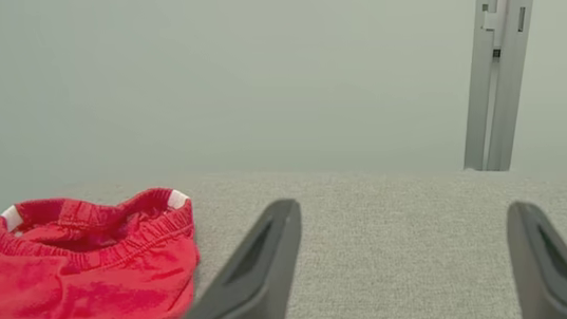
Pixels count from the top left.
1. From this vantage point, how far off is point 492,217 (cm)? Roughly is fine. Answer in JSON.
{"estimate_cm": 40}
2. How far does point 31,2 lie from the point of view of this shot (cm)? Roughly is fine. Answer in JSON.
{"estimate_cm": 84}
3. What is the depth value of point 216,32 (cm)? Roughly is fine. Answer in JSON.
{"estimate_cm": 81}
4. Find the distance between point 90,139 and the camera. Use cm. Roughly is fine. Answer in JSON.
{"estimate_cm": 91}
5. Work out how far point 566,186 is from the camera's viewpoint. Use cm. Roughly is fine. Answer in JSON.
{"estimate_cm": 45}
